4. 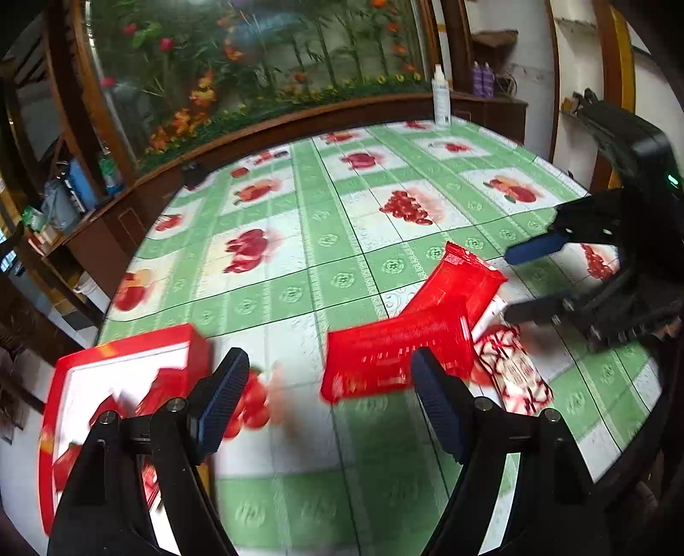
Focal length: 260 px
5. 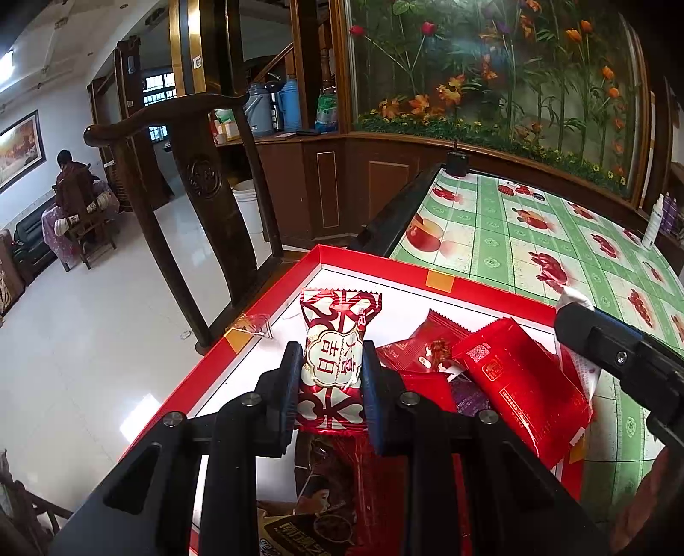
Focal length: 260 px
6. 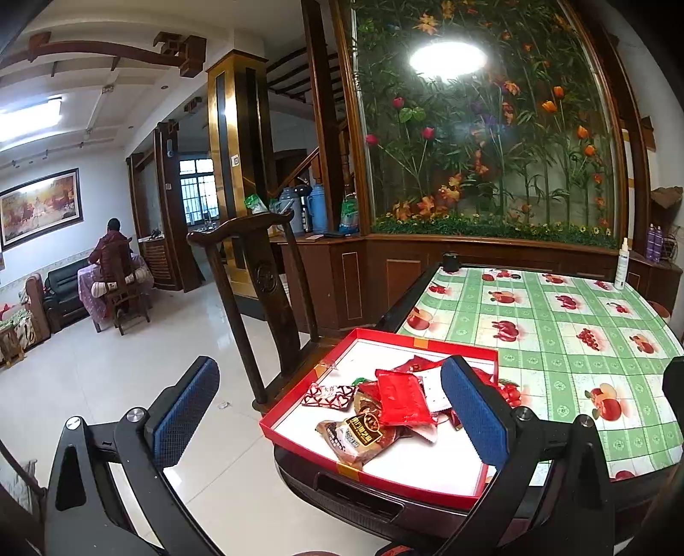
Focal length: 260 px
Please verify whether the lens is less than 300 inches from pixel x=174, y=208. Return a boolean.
true
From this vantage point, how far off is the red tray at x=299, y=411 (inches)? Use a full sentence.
In camera coordinates, the red tray at x=299, y=411 has a depth of 12.9 inches.
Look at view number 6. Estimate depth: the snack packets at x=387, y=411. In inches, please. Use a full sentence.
From the look of it, the snack packets at x=387, y=411 are 9.7 inches from the camera.
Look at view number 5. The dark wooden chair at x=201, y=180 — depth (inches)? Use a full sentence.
The z-distance from the camera to the dark wooden chair at x=201, y=180 is 19.4 inches.
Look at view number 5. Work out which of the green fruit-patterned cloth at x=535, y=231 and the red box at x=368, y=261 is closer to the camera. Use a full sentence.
In the depth comparison of the green fruit-patterned cloth at x=535, y=231 and the red box at x=368, y=261, the closer one is the red box.
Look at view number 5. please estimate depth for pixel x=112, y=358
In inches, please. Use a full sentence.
Measured from the camera, pixel x=112, y=358 is 42.8 inches away.
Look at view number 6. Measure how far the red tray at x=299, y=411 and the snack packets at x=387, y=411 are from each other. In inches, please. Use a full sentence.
The distance from the red tray at x=299, y=411 to the snack packets at x=387, y=411 is 5.4 inches.
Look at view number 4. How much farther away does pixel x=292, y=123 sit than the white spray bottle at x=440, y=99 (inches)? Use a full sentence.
The distance from the camera to pixel x=292, y=123 exceeds that to the white spray bottle at x=440, y=99 by 23.2 inches.
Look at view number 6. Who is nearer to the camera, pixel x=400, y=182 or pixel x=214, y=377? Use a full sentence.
In the comparison between pixel x=400, y=182 and pixel x=214, y=377, the closer to the camera is pixel x=214, y=377.
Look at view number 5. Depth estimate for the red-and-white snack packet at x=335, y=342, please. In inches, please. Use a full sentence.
The camera sees the red-and-white snack packet at x=335, y=342 at a depth of 4.4 inches.
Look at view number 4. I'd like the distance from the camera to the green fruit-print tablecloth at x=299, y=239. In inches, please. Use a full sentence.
The green fruit-print tablecloth at x=299, y=239 sits 12.6 inches from the camera.
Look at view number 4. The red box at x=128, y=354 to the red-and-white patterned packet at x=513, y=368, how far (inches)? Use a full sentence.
A straight line from the red box at x=128, y=354 to the red-and-white patterned packet at x=513, y=368 would be 14.2 inches long.
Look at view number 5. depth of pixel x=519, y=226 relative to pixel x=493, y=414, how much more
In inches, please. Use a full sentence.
Pixel x=519, y=226 sits deeper in the scene than pixel x=493, y=414, by 12.0 inches.
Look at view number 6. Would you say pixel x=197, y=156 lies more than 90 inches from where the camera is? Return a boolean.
true
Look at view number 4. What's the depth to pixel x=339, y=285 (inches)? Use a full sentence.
The picture puts pixel x=339, y=285 at a depth of 10.0 inches.
